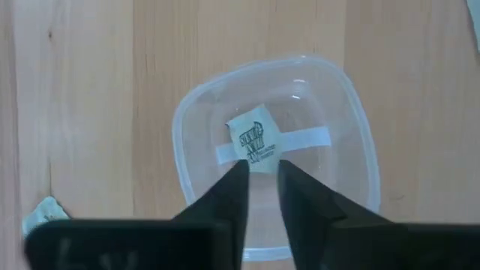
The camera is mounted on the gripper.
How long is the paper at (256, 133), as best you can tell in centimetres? Estimated 4.3 centimetres.
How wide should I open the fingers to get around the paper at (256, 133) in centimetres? The paper at (256, 133): about 3.0 centimetres.
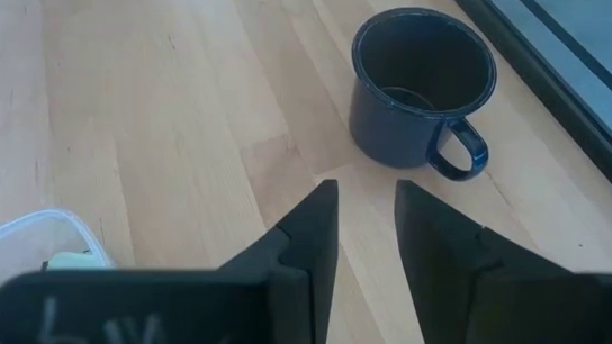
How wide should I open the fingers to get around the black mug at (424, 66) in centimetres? The black mug at (424, 66): about 9.0 centimetres.
